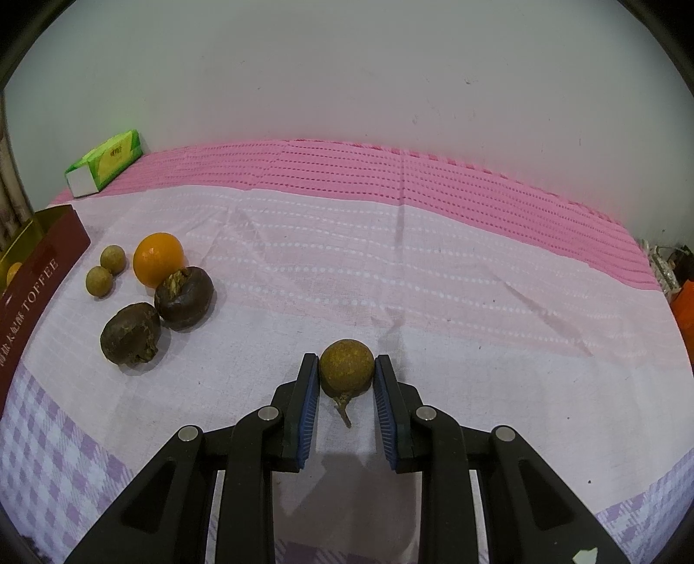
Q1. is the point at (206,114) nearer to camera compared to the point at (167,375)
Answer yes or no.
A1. no

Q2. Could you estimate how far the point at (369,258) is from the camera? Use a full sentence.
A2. The camera's distance to the point at (369,258) comes out to 17.8 cm.

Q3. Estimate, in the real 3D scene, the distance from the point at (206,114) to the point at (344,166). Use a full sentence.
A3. A string stretched from the point at (206,114) to the point at (344,166) would measure 24.7 cm.

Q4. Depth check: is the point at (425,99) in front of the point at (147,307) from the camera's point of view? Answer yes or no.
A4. no

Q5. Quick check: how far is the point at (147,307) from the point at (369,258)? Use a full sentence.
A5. The 3D distance between the point at (147,307) and the point at (369,258) comes to 14.1 cm.

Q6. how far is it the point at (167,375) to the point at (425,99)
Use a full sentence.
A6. Going straight from the point at (167,375) to the point at (425,99) covers 37.5 cm.

